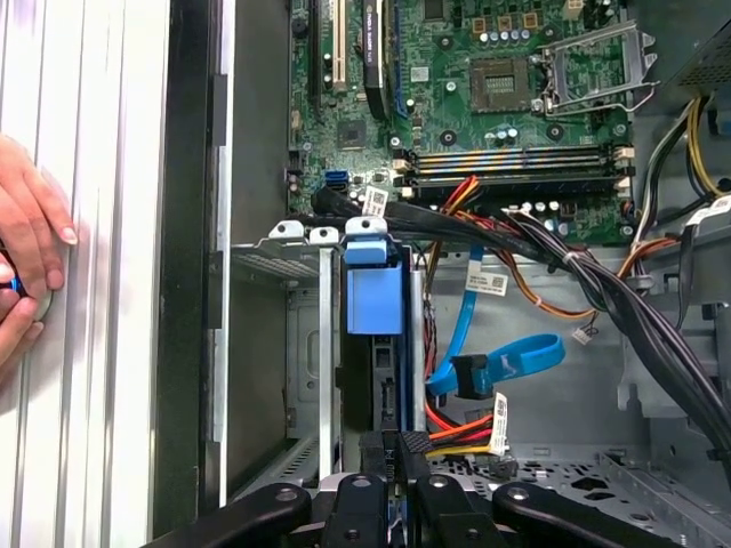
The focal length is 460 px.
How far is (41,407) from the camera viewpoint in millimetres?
375

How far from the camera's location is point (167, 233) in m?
0.181

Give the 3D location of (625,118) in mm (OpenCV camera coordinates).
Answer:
(182, -112, 311)

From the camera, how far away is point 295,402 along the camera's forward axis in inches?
13.39

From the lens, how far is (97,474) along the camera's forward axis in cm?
36.2

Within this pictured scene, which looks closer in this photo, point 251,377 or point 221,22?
point 221,22

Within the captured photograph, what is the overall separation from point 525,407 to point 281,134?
0.261 meters

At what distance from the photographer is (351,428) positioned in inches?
7.27

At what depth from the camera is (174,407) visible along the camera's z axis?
17.5 centimetres

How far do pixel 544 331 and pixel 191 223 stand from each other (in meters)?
0.252

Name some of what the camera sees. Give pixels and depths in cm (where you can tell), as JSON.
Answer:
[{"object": "loose blue flat cable", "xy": [501, 359]}, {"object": "blue carrier", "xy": [371, 285], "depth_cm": 18.2}]

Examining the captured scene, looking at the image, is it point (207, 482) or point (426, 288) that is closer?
point (207, 482)

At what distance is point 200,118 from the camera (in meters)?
0.185

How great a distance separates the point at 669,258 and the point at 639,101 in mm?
114

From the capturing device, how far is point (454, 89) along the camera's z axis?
13.01 inches

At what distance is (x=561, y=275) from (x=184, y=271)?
0.256 m

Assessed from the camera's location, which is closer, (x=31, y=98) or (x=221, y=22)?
(x=221, y=22)

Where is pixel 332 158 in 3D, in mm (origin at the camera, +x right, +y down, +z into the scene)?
(-22, -90, 339)
